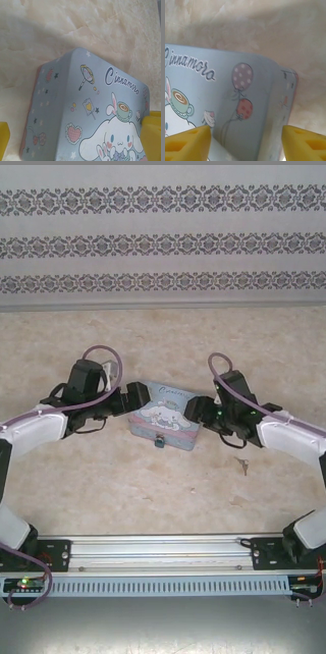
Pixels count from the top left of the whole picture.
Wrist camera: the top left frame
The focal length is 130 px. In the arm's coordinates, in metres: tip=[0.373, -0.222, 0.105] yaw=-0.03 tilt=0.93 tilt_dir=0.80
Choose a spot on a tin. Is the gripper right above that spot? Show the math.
Tin: pixel (96, 110)
Where the gripper would land: (61, 127)
Error right in the image ~ 0.039 m
Error up in the image ~ 0.012 m
Image right, in the arm's axes = (cos(yaw), sin(yaw)) = (cos(-0.03), sin(-0.03)) = (1.000, -0.030)
Image up, in the arm's axes = (-sin(yaw), cos(yaw)) = (0.030, 1.000)
Move = error right * image right + error up * image up = 0.039 * (1.000, -0.030) + 0.012 * (0.030, 1.000) = (0.039, 0.011) m
New position = tip + move = (0.373, -0.222) + (0.039, 0.011) = (0.412, -0.211) m
Length of the move = sqrt(0.039**2 + 0.011**2) = 0.041 m
Lined up (within 0.02 m)? 0.041 >= 0.02, so no
